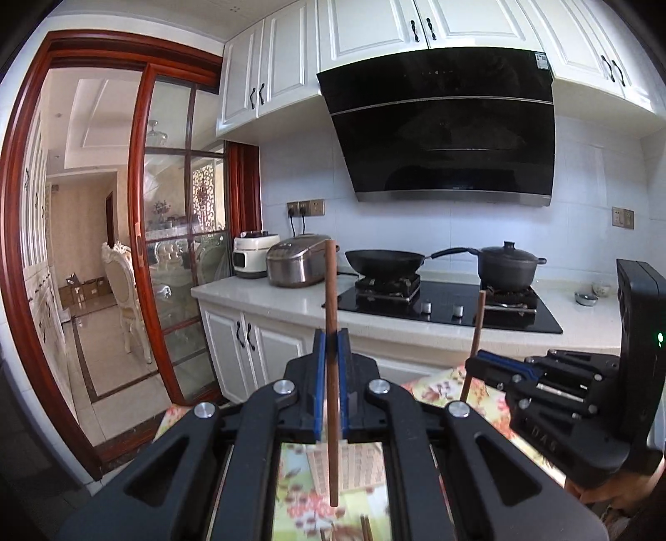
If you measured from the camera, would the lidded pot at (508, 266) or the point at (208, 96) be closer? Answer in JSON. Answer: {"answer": "lidded pot at (508, 266)"}
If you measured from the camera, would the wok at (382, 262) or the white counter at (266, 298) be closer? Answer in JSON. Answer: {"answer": "wok"}
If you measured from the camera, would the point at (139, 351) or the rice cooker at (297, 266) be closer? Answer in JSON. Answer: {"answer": "rice cooker at (297, 266)"}
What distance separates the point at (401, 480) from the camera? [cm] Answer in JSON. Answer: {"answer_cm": 4.4}
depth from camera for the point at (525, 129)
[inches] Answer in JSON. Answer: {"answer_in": 24.6}
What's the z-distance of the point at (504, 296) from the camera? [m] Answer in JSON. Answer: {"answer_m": 0.706}
